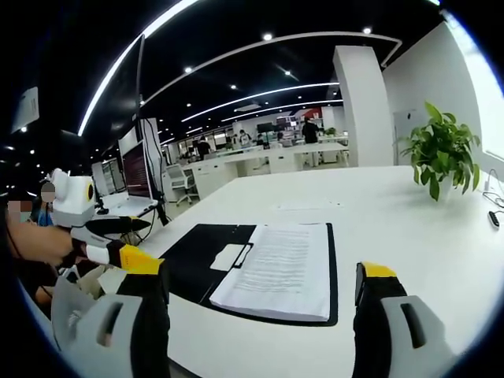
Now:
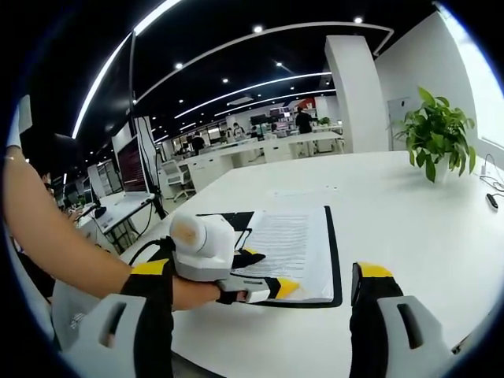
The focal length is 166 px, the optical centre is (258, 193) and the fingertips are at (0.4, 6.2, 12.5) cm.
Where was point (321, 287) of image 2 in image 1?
[318, 305]
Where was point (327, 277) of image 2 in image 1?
[325, 296]
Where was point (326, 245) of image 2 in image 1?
[326, 263]
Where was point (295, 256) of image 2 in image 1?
[295, 273]
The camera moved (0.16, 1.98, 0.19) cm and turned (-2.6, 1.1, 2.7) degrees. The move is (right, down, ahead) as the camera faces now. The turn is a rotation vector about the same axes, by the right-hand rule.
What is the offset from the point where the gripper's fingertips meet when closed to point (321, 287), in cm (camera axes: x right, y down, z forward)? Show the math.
Same point in image 1: (318, 305)
Lens distortion: too large to triangulate
Estimated depth ≈ 21.5 cm
Right of the camera ≈ 9.7 cm
Down from the camera ≈ 14.6 cm
From the fingertips = (right, down, depth) - fingertips = (9.7, 14.6, 21.5) - (0.4, 6.2, 12.5) = (9.3, 8.4, 9.0) cm
Is that point where the fingertips would close? no
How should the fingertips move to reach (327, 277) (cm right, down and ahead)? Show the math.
Same point in image 1: (325, 296)
Lens distortion: too large to triangulate
Estimated depth ≈ 23.0 cm
Right of the camera ≈ 11.3 cm
Down from the camera ≈ 13.8 cm
From the fingertips = (right, down, depth) - fingertips = (11.3, 13.8, 23.0) - (0.4, 6.2, 12.5) = (10.9, 7.6, 10.5) cm
Is that point where the fingertips would close? no
